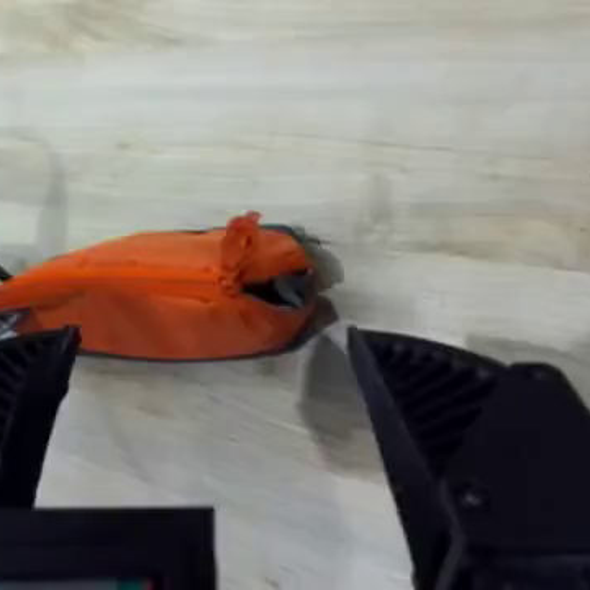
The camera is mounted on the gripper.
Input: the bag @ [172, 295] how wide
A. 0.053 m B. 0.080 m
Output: B
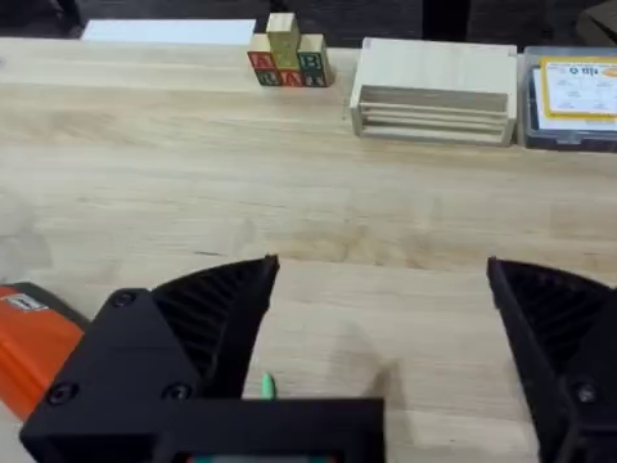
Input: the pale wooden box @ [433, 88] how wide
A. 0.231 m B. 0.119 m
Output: B
